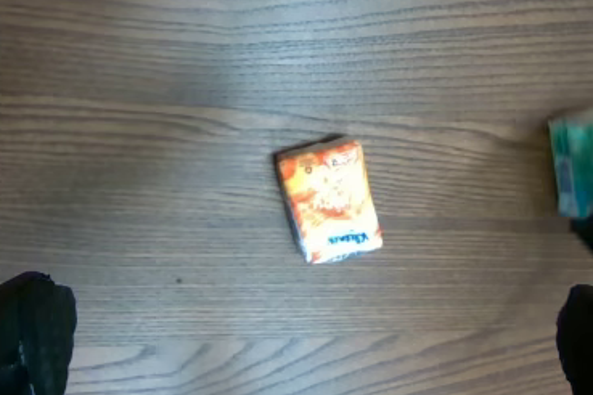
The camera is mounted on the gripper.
How far should I advance the hand so its fingertips are level with the orange packet?
[a] 42.6 centimetres [b] 178.3 centimetres [c] 87.2 centimetres [d] 20.8 centimetres

[d] 20.8 centimetres

Estimate how far the orange packet sits to the left or right of the gripper tips.

0.6 centimetres right.

